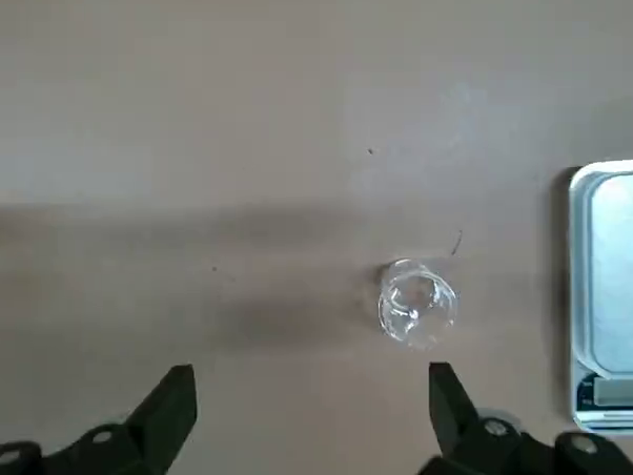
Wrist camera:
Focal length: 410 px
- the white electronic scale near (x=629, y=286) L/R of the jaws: right
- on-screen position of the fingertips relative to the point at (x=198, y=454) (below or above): above
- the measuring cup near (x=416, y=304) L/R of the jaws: right
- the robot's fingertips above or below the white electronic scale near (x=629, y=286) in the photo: below
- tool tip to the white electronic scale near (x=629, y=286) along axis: 12 cm
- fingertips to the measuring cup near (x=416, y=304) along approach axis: 16 cm
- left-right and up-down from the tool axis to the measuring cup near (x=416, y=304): right: 7 cm, down: 3 cm
